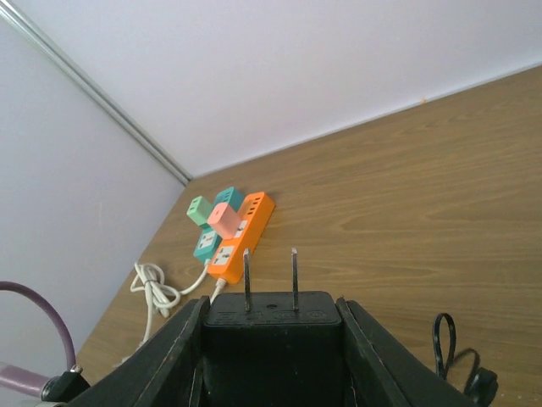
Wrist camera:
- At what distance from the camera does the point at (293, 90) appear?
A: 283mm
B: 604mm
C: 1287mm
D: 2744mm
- B
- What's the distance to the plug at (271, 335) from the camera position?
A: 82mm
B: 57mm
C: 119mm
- A
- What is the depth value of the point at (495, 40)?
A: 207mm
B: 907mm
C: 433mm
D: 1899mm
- C
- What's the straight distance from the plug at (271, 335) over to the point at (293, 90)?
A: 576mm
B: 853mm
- A
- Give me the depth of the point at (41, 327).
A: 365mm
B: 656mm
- B
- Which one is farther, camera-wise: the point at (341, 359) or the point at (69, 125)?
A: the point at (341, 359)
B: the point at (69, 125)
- B
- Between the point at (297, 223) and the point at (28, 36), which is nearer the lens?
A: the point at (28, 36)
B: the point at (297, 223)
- B
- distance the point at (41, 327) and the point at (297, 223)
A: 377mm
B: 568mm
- B
